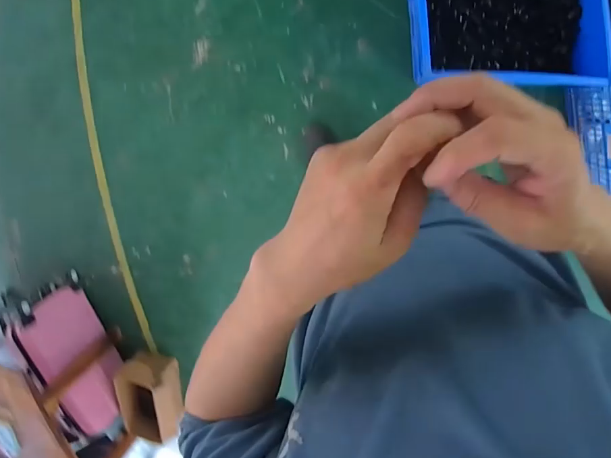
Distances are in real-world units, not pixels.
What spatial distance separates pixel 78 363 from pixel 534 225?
6.234ft

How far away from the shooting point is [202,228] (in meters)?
1.64

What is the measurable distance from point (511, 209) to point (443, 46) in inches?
43.86

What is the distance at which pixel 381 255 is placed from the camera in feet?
0.79

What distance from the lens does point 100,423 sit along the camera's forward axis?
1.57 meters

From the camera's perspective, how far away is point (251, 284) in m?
0.30

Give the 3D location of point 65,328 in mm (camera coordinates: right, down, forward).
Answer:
(-1272, 538, 1899)

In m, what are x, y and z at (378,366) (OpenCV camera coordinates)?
(0.052, 0.102, 0.292)

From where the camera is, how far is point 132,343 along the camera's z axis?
1.89 meters

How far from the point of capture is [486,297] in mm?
314

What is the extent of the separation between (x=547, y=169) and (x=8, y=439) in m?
1.87

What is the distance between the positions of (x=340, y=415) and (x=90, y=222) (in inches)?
72.04

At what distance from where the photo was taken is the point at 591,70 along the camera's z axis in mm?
923

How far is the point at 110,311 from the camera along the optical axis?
1870mm

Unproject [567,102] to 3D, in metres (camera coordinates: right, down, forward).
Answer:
(0.936, -0.449, 1.232)

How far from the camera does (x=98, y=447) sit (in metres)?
1.87
